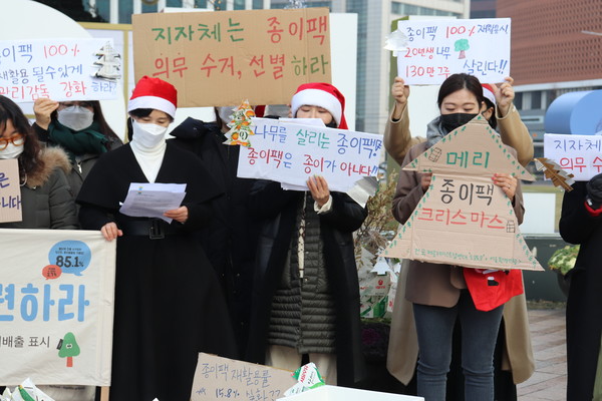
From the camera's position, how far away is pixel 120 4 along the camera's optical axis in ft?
82.6

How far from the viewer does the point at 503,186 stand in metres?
3.88

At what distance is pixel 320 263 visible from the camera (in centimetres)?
438

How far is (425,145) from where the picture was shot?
4.28 meters

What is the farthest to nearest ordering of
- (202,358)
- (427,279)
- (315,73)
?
(315,73)
(427,279)
(202,358)

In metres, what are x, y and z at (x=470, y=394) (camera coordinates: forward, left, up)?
(4.15, -0.84, -0.97)

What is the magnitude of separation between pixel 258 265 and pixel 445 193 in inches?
43.7

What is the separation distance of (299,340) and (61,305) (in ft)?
4.05

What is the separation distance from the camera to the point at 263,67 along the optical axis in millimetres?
5090

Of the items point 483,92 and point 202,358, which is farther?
point 483,92

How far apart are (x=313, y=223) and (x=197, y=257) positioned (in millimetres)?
645

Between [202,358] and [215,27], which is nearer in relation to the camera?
[202,358]

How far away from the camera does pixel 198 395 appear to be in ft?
11.3

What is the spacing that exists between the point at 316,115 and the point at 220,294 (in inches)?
43.0

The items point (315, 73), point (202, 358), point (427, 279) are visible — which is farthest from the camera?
point (315, 73)

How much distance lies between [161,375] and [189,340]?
0.78 feet

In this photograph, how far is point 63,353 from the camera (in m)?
4.26

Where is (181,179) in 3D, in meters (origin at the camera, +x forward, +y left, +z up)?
(4.36, 0.63, 0.11)

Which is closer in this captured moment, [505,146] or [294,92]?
[505,146]

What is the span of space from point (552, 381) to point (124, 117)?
526 centimetres

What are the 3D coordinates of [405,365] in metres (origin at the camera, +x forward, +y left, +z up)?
(4.87, -0.61, -0.96)

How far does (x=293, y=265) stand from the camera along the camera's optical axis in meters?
4.37

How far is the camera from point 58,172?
4.39m
